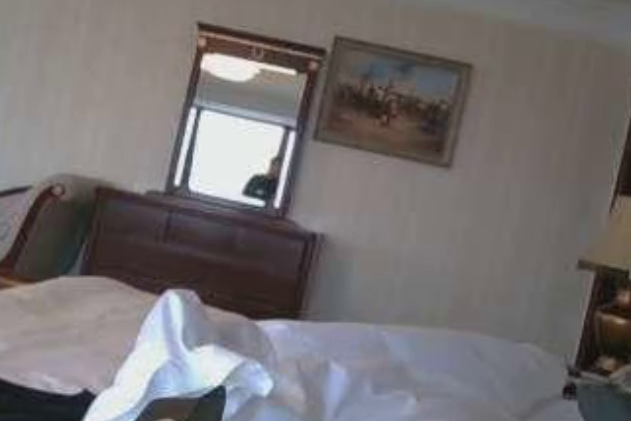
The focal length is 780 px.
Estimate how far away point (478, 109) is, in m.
4.24
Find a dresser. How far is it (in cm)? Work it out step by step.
Position in the image: (242, 260)
Edges: (92, 227), (307, 277)
Apparent size = sqrt((307 - 92)^2 + (277 - 227)^2) = 221 px
Physical size: about 109.0 cm
Distance from the camera = focal length * physical size / apparent size = 780 * 109.0 / 221 = 384.7 cm
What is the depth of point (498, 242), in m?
4.24
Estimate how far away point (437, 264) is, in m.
4.24
